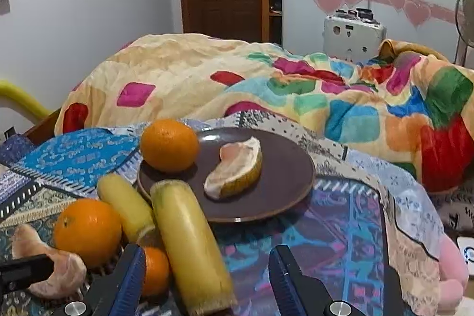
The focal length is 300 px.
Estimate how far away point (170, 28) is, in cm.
264.0
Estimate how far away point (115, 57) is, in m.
0.832
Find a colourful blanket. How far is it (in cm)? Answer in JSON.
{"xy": [429, 115], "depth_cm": 51.7}
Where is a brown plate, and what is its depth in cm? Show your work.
Position in the image: (286, 180)
Edges: (138, 175), (313, 175)
Size in the image = 313 - 138 = 175 px
Real size ~ 19.1 cm
Distance = focal length * real size / size in the image = 300 * 19.1 / 175 = 32.7 cm
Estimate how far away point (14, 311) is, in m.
0.191
